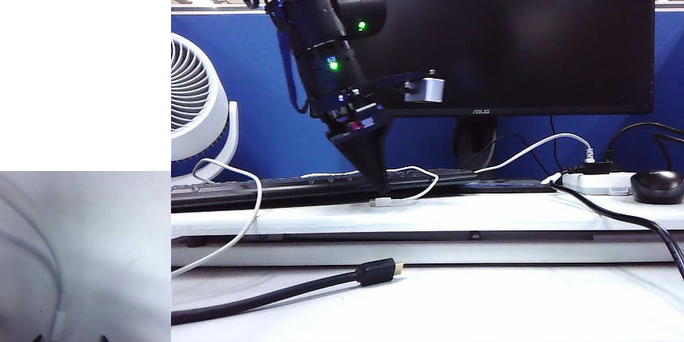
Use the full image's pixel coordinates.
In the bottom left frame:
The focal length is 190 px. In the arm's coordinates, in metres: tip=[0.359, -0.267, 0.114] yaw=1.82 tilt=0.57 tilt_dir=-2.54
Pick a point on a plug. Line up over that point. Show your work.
Plug: at (58, 323)
Going straight down, the gripper lands at: (85, 321)
Offset right in the image: about -0.018 m
Offset up in the image: about -0.003 m
Image right, in the arm's axes = (cos(yaw), sin(yaw)) = (cos(1.82), sin(1.82)) = (-0.247, 0.969)
Image up, in the arm's axes = (-sin(yaw), cos(yaw)) = (-0.969, -0.247)
Move = offset right * image right + offset up * image up = -0.018 * (-0.247, 0.969) + (-0.003) * (-0.969, -0.247) = (0.007, -0.017) m
Target = tip + move = (0.359, -0.267) + (0.007, -0.017) = (0.366, -0.284) m
Distance to move = sqrt(0.007^2 + (-0.017)^2) = 0.018 m
Lined up already (within 0.02 m)? 0.018 < 0.02, so yes
